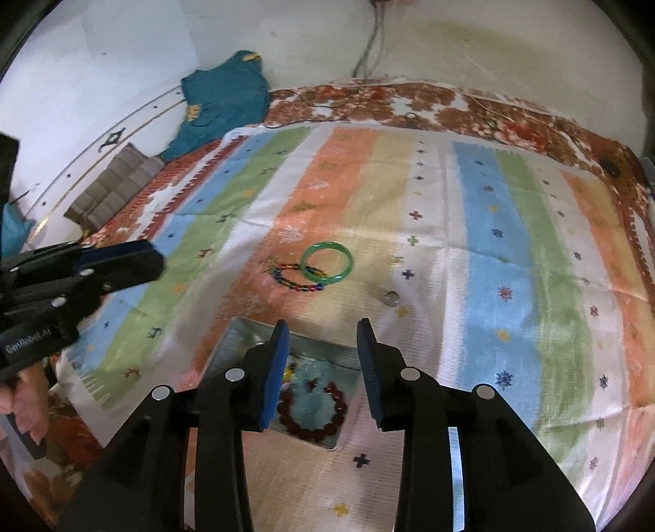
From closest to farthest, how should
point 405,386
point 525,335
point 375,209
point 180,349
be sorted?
point 405,386 → point 525,335 → point 180,349 → point 375,209

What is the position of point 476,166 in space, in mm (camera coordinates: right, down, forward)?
(330, -225, 453)

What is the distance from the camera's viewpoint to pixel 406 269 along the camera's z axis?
0.32 meters

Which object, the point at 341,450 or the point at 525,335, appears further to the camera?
the point at 525,335

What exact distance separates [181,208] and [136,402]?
43.9 centimetres

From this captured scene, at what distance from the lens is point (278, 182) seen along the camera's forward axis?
0.49m

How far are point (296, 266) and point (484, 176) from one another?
1.389 feet

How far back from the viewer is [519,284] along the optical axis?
0.28m

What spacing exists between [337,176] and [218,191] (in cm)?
27.4

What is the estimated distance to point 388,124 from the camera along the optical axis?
625 millimetres

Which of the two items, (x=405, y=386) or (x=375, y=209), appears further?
(x=375, y=209)

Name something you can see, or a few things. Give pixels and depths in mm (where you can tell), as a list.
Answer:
- multicolour bead bracelet [297,278]
- dark red bead bracelet [313,409]
- metal tray [241,340]: 254 mm

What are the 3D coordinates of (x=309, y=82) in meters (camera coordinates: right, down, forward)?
(-0.074, -0.783, 0.848)

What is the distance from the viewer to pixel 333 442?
206mm

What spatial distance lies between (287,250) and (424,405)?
13.19 inches

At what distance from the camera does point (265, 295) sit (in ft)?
1.09

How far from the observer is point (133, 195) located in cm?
62.2

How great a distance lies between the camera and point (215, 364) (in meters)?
0.22
